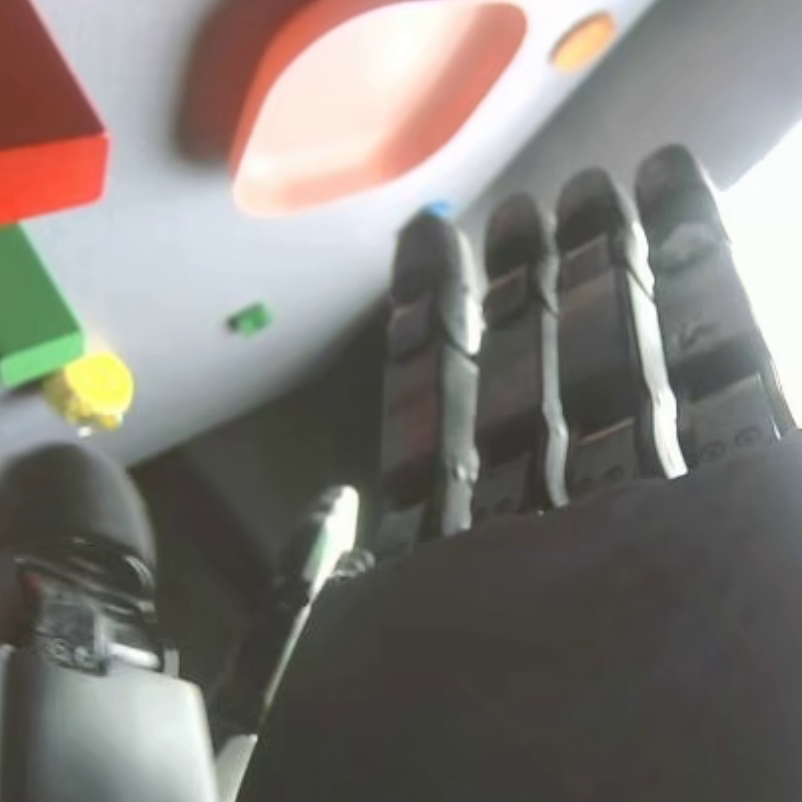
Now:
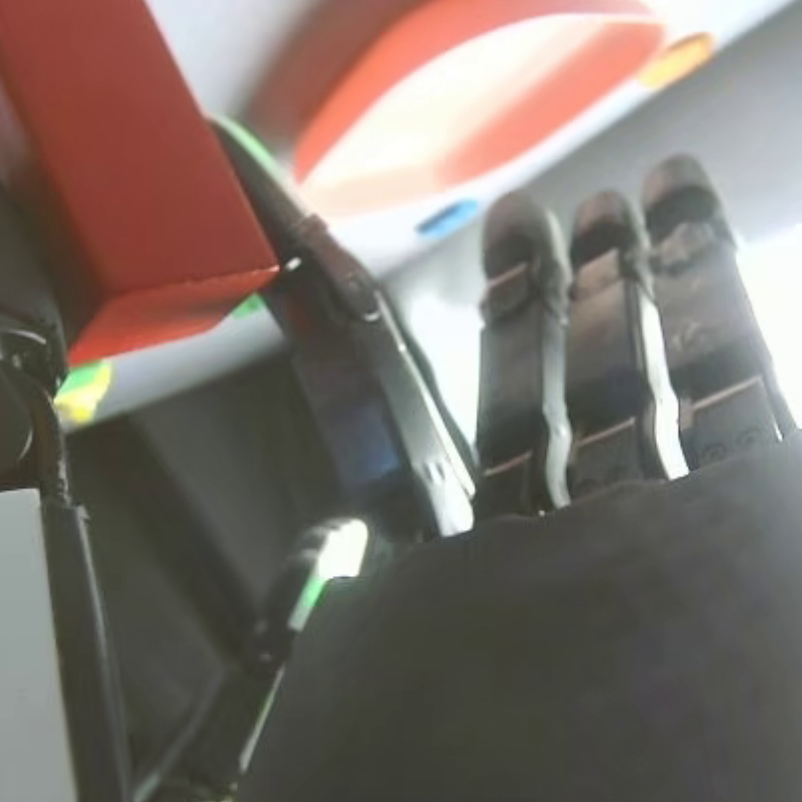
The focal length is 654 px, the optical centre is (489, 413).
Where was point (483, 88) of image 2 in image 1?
[394, 86]
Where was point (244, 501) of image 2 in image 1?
[286, 518]
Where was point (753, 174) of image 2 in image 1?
[690, 139]
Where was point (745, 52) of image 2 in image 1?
[659, 28]
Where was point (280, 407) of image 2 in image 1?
[312, 428]
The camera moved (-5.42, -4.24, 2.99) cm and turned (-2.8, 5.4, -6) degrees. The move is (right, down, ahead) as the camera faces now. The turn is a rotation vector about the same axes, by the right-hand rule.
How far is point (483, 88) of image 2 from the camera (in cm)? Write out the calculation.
In image 1: (394, 86)
Lens distortion: small
With the camera's turn undone = (394, 86) rotated by (2.8, -5.4, 6) degrees = (365, 27)
Disparity in x = 365 - 483 = -118 px
Pixels from centre = 365 - 489 = -124 px
Depth = (focal length * move right - pixels from centre * move ahead) / disparity = (654 * (-5.42) - (-124) * 2.99) / (-118) = (-3544.68 - (-370.76)) / (-118) = -3173.92 / (-118) = 26.9 cm
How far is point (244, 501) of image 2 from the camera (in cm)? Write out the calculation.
In image 1: (286, 518)
Lens distortion: small
With the camera's turn undone = (286, 518) rotated by (2.8, -5.4, 6) degrees = (209, 463)
Disparity in y = 463 - 501 = -38 px
Pixels from centre = 463 - 413 = 50 px
Depth = (focal length * move down - pixels from centre * move ahead) / disparity = (654 * (-4.24) - 50 * 2.99) / (-38) = (-2772.96 - 149.5) / (-38) = -2922.46 / (-38) = 76.9 cm
